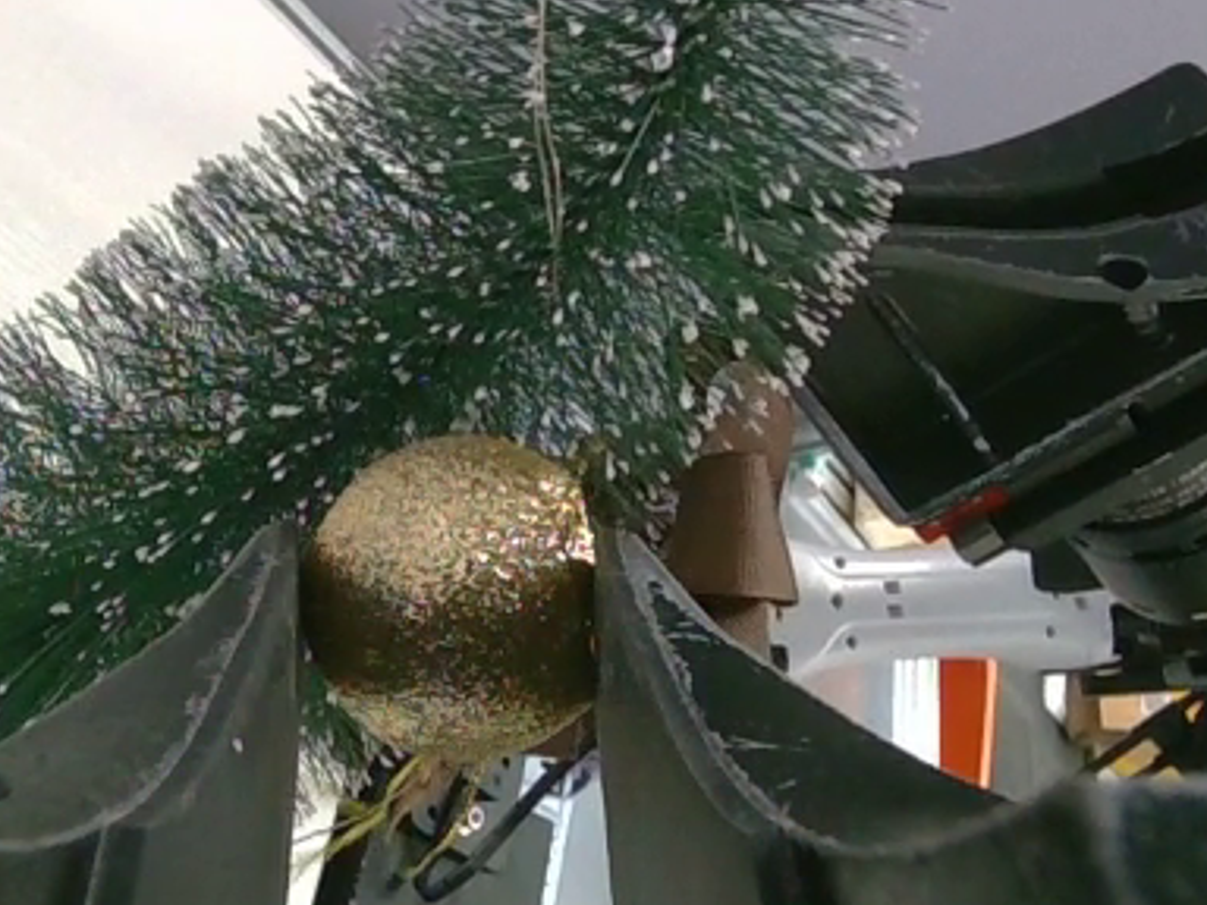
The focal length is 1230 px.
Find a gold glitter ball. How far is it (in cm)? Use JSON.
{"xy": [451, 557], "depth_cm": 13.6}
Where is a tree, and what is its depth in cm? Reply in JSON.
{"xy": [598, 186], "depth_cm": 17.2}
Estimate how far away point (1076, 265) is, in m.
0.22
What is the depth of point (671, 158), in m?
0.17
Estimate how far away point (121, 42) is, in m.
0.53
